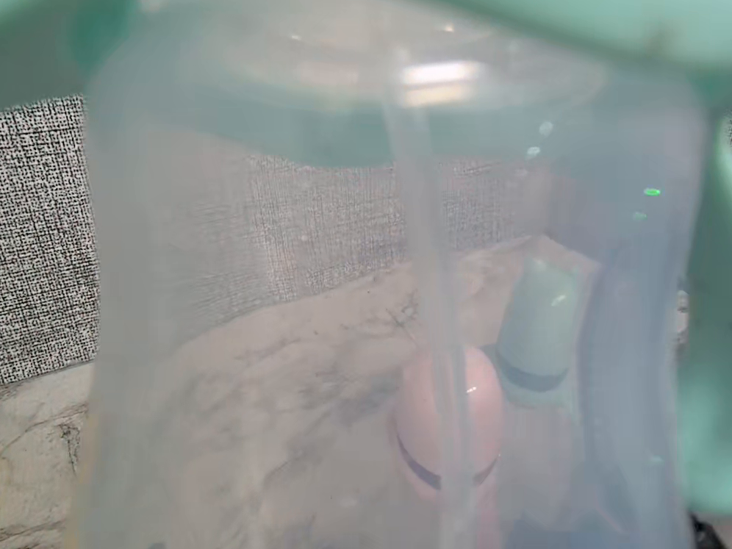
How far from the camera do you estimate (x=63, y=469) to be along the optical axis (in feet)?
1.351

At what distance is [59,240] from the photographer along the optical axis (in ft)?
1.681

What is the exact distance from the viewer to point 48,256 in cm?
51.1

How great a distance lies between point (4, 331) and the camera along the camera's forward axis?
1.673 feet

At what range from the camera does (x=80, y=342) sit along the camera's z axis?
1.804 ft

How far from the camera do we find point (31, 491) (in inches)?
15.50

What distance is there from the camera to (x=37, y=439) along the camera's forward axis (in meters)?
0.436

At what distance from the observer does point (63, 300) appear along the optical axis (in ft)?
1.740
